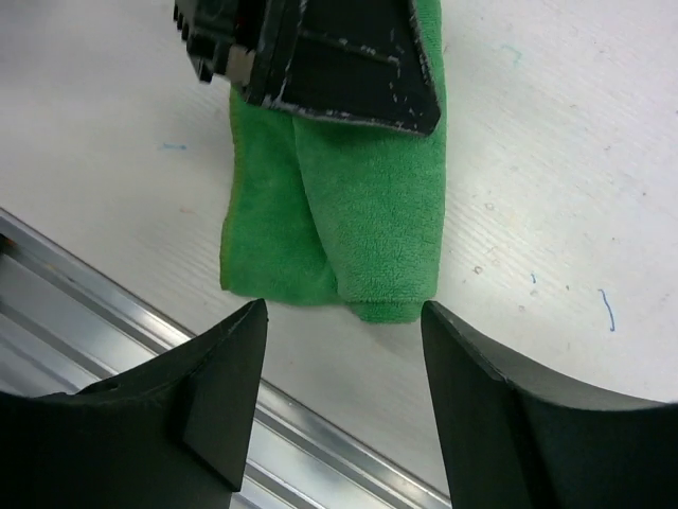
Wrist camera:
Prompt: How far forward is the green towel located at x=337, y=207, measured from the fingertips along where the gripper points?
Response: Approx. 5.3 centimeters.

